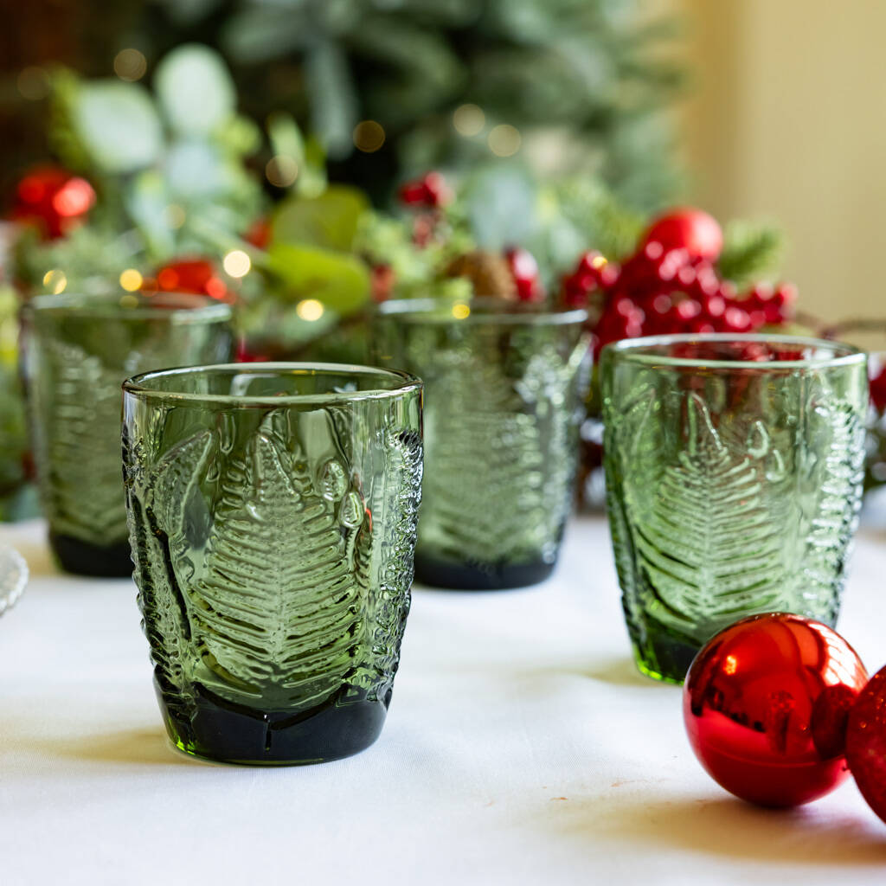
Along the viewing direction, how far away is the green glass tumbler at pixel x=272, y=551, in inches?
Answer: 19.3
How much jaw opening does the green glass tumbler at pixel x=272, y=551 require, in inches?
Answer: 2.9
How long is the berry cluster at pixel x=669, y=296, in inches?
Answer: 3.6
What distance separates the berry cluster at pixel x=669, y=296 from the camera, in inches?
Answer: 29.1
From the pine cone at pixel x=485, y=273, how far is the green glass tumbler at pixel x=272, y=551, in inches?
Answer: 13.1
How long is the green glass tumbler at pixel x=272, y=551 please, in inches?
Answer: 4.2
